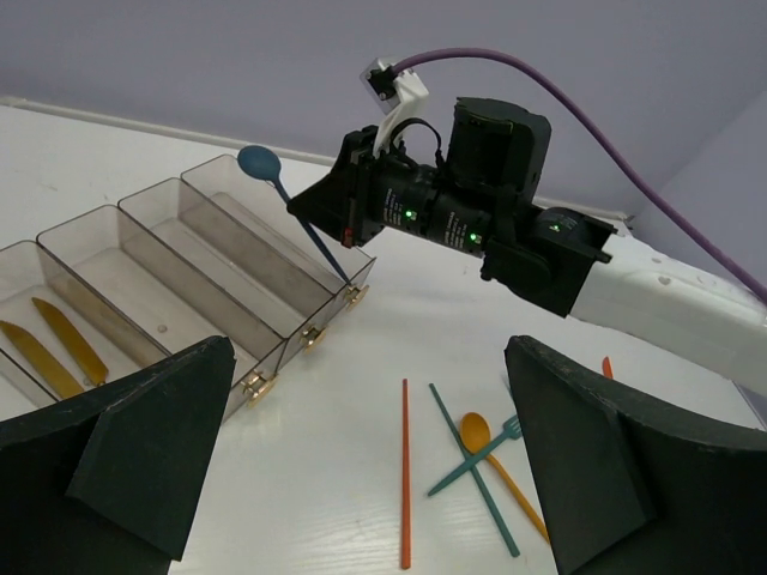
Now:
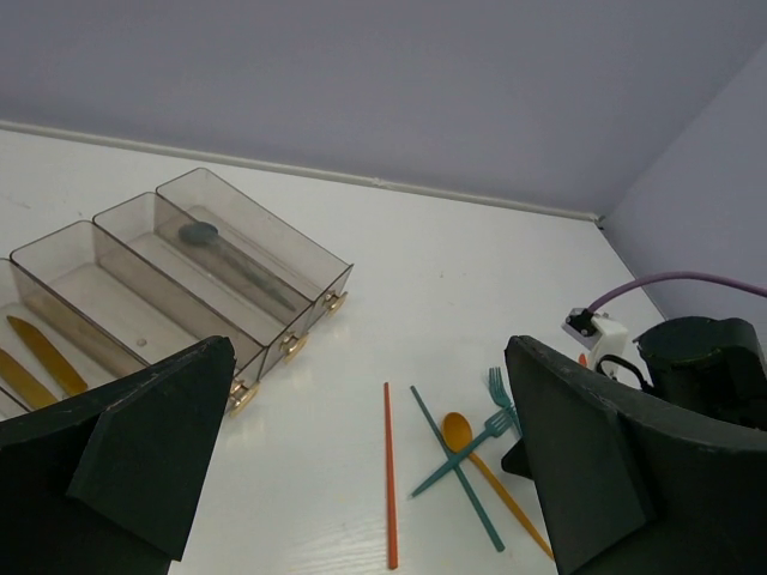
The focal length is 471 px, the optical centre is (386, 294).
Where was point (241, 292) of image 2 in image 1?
[262, 282]
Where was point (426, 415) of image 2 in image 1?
[444, 414]
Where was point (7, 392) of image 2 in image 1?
[30, 374]
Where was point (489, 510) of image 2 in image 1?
[505, 514]
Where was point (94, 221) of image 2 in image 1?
[119, 205]
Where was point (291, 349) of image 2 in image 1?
[311, 341]
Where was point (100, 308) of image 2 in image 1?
[122, 293]
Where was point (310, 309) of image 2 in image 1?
[332, 302]
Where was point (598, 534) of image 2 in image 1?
on the gripper
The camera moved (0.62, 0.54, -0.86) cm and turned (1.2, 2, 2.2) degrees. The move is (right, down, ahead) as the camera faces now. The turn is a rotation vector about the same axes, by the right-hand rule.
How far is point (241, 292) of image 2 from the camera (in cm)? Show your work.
Match in image 1: (262, 282)
Lens distortion: small
Without the rotation = (262, 282) rotated by (-1.2, -2, -2.2) degrees = (244, 297)
Disparity in y = 297 - 292 = 5 px, too small to triangulate
Estimated depth: about 53.4 cm
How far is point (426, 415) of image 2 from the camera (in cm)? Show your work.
Match in image 1: (444, 414)
Lens distortion: small
Without the rotation = (444, 414) rotated by (-1.2, -2, -2.2) degrees = (432, 422)
Disparity in y = 422 - 415 = 7 px, too small to triangulate
Estimated depth: about 52.0 cm
